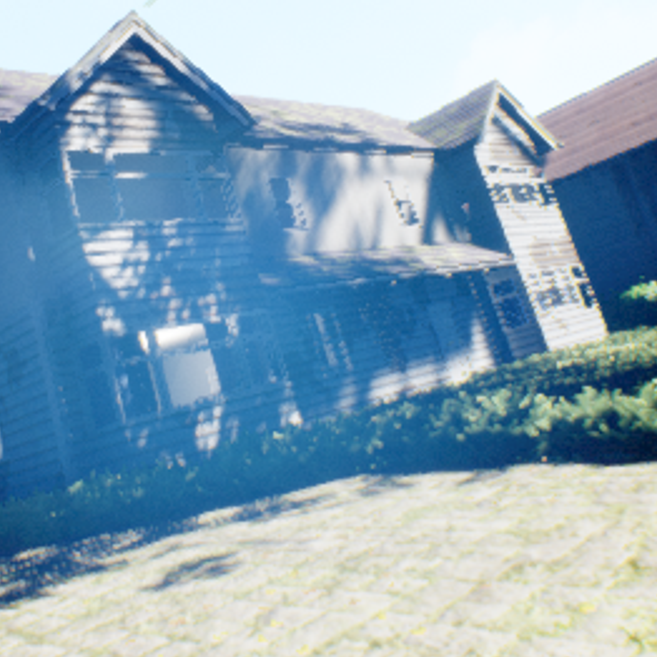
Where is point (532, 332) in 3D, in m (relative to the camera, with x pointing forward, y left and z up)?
(25.11, -5.79, 0.07)

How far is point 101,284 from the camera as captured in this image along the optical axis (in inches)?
539

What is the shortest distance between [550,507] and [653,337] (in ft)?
59.9

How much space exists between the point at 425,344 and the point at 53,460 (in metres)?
11.4

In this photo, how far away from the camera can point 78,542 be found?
39.0ft

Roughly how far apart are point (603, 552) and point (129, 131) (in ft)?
38.6

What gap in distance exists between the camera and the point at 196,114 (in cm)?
1663

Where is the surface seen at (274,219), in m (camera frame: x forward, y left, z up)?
(19.35, 1.36, 2.68)

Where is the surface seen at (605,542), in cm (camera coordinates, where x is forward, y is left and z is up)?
(655, -193, -148)

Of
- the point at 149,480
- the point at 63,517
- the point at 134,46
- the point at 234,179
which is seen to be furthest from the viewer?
the point at 234,179

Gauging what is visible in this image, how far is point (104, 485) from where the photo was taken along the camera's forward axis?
12.9 meters

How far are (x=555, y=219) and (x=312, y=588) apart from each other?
77.0 ft

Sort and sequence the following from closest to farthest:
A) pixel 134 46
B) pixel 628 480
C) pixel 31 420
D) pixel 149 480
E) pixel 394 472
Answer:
pixel 628 480
pixel 394 472
pixel 149 480
pixel 31 420
pixel 134 46

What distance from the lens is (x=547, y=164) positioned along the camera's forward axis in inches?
1518

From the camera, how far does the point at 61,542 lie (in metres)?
12.6

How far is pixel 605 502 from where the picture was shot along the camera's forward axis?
25.2 feet

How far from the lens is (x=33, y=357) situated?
552 inches

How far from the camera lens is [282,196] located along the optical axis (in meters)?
33.5

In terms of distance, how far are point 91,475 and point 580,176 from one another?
29.4 m

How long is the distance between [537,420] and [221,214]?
9859 millimetres

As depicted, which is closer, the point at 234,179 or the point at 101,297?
the point at 101,297

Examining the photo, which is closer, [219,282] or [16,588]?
[16,588]

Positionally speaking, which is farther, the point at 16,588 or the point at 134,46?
the point at 134,46
